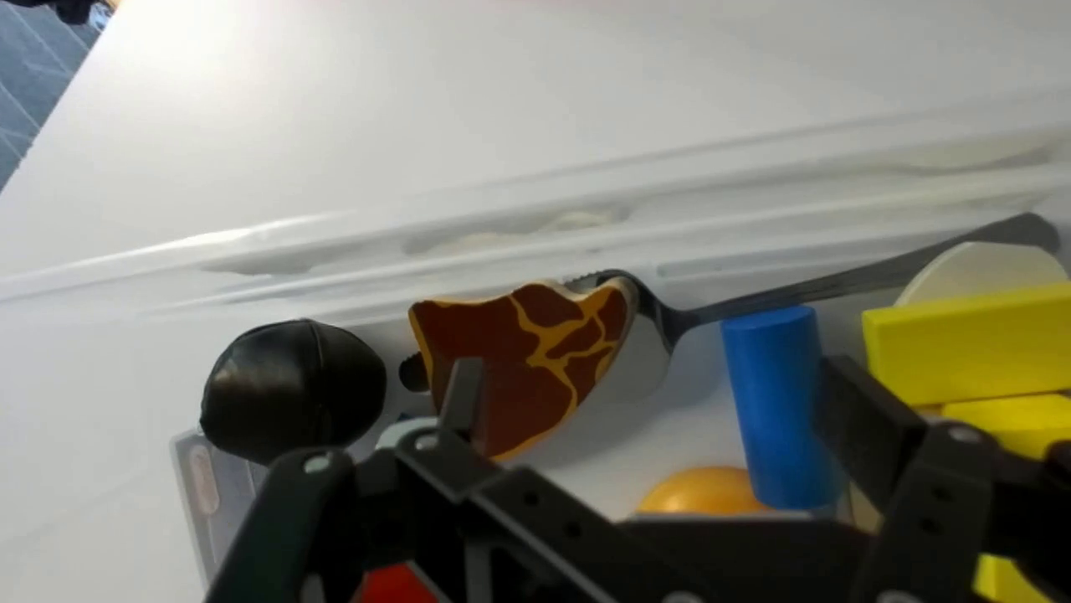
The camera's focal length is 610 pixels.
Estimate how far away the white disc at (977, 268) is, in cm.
18.8
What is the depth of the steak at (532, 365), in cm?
22.0
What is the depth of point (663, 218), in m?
0.223
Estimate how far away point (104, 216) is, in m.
0.280
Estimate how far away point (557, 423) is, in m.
0.216
